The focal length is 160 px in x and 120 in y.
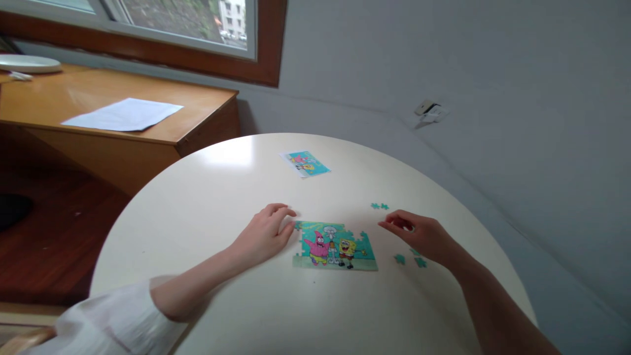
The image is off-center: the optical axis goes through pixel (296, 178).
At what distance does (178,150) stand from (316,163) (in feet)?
1.50

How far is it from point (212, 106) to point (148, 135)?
34.8cm

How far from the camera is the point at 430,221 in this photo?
0.24 metres

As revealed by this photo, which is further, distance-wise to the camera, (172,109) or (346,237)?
(172,109)

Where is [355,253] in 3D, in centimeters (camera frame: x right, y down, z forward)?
(10.6, 17.9, 28.5)

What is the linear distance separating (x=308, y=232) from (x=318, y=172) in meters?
0.22

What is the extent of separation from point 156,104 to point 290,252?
34.18 inches

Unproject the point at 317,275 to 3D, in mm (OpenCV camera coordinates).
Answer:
(32, 201, 248)

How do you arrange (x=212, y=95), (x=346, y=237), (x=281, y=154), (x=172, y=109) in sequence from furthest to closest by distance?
(x=212, y=95) → (x=172, y=109) → (x=281, y=154) → (x=346, y=237)

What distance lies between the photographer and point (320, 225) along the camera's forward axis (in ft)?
1.03

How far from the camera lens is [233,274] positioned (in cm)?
19.1

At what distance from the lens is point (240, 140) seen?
517 mm

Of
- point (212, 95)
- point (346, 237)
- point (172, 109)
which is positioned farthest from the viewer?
point (212, 95)

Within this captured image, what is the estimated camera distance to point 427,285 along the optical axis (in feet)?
0.86

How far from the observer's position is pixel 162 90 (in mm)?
786

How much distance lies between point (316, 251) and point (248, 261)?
12.6 centimetres

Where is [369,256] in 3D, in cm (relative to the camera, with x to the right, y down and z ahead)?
(13.2, 18.6, 28.6)

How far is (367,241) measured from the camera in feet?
1.01

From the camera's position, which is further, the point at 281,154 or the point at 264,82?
the point at 264,82

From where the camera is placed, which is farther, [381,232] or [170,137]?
[170,137]

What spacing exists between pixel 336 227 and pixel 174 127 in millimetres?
651

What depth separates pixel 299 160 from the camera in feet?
1.55

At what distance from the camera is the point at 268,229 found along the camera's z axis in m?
0.22
